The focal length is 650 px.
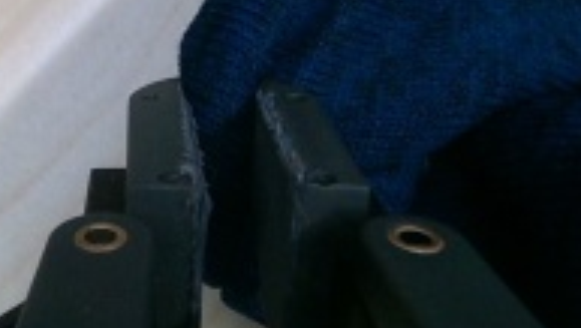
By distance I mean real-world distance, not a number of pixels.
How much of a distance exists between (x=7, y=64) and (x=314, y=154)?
13.0 centimetres

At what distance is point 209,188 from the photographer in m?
0.10

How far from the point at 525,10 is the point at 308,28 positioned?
0.04 metres

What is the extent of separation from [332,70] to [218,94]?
0.77 inches

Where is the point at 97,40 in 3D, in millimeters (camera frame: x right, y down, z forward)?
(-57, -37, 186)

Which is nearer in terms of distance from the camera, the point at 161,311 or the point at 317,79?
the point at 161,311

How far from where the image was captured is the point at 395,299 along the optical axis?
0.221 ft

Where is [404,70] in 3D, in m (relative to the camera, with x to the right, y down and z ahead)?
(0.018, -0.015, 0.110)

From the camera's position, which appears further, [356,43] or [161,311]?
[356,43]

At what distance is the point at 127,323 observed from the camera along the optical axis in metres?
0.06

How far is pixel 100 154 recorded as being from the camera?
0.18 meters

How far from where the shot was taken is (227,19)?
9.5 centimetres

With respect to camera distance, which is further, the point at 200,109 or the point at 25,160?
the point at 25,160

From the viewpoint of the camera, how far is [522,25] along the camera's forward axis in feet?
0.39

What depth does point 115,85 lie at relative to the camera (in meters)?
0.18

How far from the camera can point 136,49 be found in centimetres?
18.8

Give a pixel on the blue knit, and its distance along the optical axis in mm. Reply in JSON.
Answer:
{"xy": [498, 16], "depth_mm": 118}

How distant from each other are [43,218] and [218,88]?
97mm
